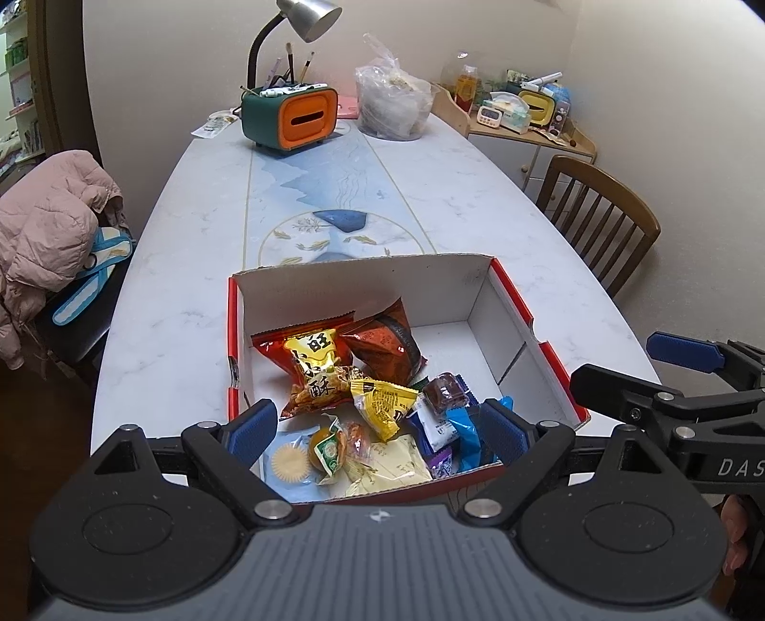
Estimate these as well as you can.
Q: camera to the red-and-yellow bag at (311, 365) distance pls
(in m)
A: 0.313 m
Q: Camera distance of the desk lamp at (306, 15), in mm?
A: 654 mm
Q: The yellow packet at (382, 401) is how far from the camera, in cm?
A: 31.0 cm
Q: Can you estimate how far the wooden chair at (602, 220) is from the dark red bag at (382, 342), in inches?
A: 42.8 in
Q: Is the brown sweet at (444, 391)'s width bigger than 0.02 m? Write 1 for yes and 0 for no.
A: 1
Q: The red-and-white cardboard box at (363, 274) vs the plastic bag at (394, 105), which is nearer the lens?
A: The red-and-white cardboard box
